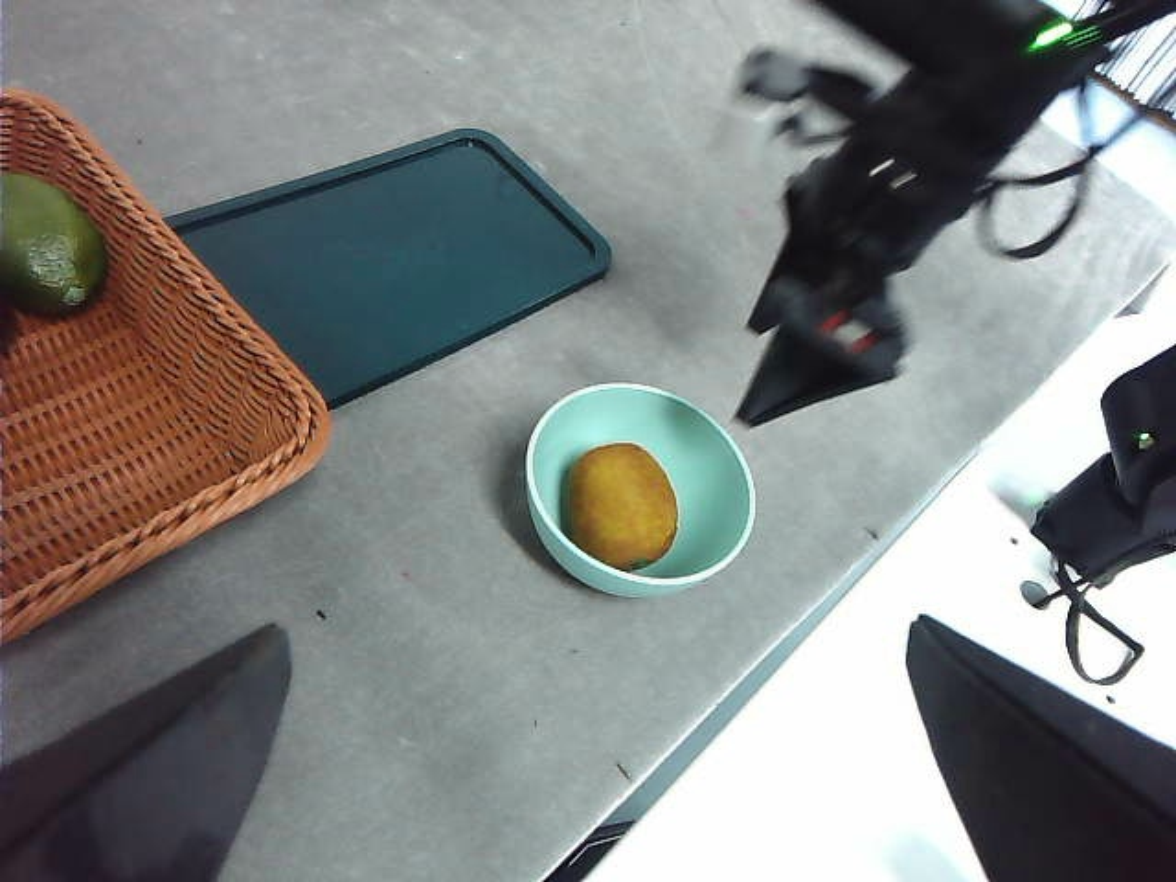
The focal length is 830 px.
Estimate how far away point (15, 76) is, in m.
0.546
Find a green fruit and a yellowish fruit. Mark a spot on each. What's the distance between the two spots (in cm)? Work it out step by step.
Green fruit: pixel (46, 245), depth ≈ 40.3 cm
Yellowish fruit: pixel (620, 506), depth ≈ 42.0 cm
Offset in the image plane ≈ 30.4 cm
Depth offset = 42.0 − 40.3 = 1.7 cm
Distance = √(offset in the image plane² + depth offset²) = √(30.4² + 1.7²) = 30.4 cm
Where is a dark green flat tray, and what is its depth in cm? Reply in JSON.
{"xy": [390, 254], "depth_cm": 53.7}
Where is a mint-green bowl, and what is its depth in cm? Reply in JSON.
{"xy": [721, 447], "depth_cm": 45.2}
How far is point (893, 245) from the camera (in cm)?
36.8
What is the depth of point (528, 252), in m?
0.572
